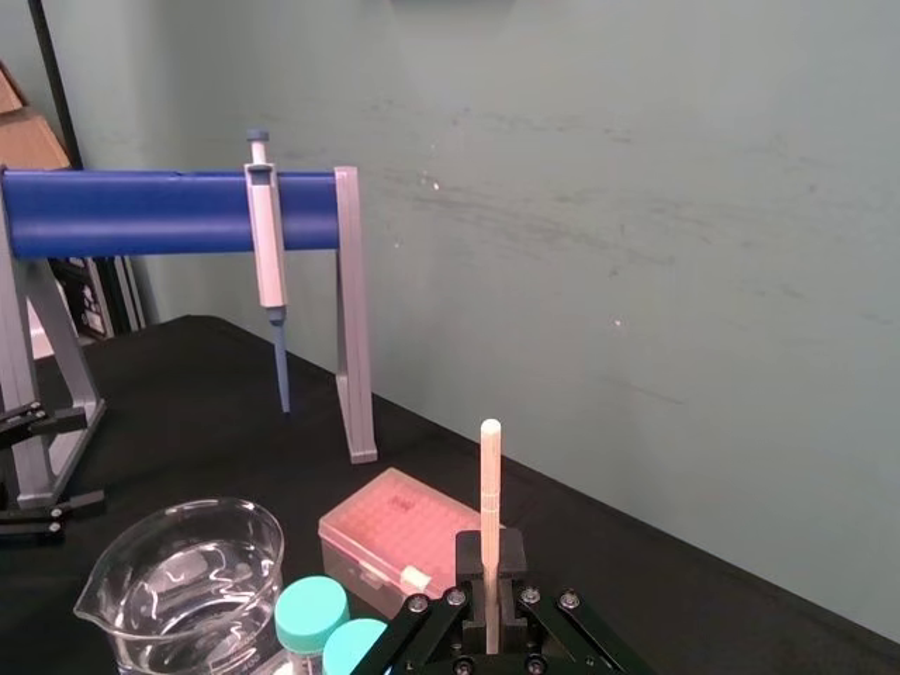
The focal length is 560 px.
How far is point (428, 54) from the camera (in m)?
0.79
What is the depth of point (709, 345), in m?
0.69
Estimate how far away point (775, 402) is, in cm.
65.9
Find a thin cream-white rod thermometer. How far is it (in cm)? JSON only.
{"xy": [485, 561], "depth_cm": 15.3}
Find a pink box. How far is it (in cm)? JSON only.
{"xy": [388, 537], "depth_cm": 39.6}
